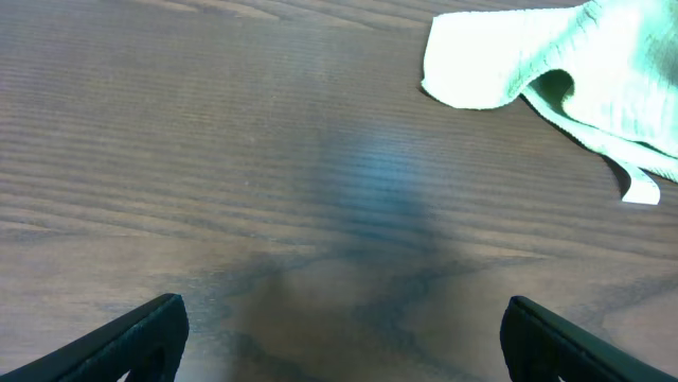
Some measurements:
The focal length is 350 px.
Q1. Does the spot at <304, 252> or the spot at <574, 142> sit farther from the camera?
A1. The spot at <574, 142>.

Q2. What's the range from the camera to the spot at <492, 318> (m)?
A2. 0.175 m.

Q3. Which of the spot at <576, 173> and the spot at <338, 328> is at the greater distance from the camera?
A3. The spot at <576, 173>.

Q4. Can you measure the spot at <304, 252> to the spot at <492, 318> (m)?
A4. 0.102 m.

